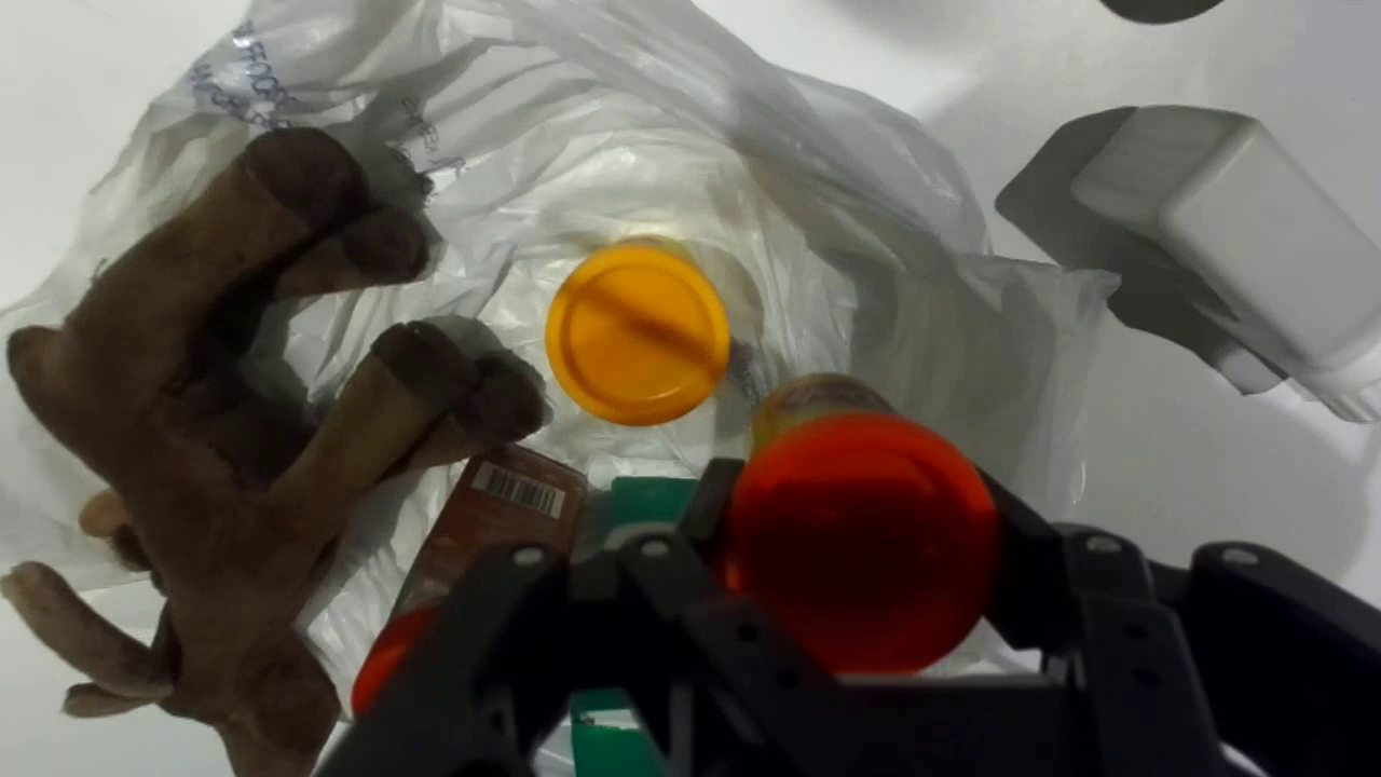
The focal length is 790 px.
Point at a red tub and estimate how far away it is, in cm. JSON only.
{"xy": [862, 550], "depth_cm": 14.2}
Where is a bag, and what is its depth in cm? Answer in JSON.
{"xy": [647, 141], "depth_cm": 23.9}
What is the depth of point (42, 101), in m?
0.24
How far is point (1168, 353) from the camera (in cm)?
28.0
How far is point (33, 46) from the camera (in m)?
0.24
